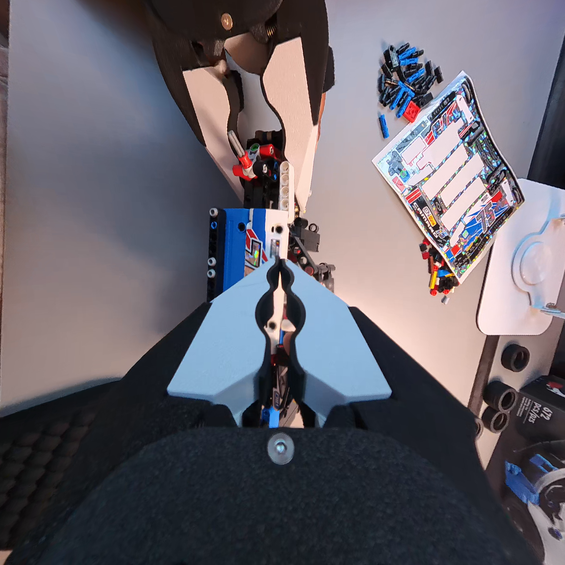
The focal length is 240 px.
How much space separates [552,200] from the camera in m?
0.351

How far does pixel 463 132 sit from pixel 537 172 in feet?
0.492

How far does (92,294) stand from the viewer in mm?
219

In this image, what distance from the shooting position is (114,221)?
21.5cm

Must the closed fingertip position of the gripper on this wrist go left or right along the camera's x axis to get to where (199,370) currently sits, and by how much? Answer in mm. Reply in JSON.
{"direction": "left", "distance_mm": 24}

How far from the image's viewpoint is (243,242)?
0.156m

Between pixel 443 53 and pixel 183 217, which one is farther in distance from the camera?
pixel 443 53

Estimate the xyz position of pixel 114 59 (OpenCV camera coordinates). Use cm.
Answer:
(-13.9, -18.5, 19.7)

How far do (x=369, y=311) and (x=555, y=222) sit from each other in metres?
0.329

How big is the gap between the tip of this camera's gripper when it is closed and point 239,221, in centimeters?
3.9

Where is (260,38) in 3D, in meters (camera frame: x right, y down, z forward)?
(-0.011, -0.128, 0.124)

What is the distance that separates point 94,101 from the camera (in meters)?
0.198

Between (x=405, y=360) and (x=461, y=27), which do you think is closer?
(x=405, y=360)

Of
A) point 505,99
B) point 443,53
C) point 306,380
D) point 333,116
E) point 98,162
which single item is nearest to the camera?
point 306,380

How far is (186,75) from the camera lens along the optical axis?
0.141 meters

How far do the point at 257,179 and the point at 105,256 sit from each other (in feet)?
0.519

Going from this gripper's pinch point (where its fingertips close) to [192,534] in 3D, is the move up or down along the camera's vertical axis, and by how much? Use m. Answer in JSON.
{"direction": "down", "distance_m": 0.056}

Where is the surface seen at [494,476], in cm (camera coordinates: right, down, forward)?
(35.9, 32.8, 40.1)

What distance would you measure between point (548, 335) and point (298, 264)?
513 millimetres

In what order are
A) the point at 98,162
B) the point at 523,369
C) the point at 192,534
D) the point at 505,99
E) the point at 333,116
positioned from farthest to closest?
the point at 523,369 → the point at 505,99 → the point at 333,116 → the point at 98,162 → the point at 192,534

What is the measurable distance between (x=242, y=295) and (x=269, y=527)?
0.238 feet

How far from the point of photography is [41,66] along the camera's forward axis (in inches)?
7.31

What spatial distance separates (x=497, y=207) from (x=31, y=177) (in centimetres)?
51.9

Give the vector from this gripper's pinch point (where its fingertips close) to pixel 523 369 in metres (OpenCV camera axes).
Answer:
(0.409, 0.162, 0.249)

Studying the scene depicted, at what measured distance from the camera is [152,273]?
22.9 cm

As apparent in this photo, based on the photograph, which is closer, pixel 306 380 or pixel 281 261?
pixel 306 380

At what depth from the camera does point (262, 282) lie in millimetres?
110
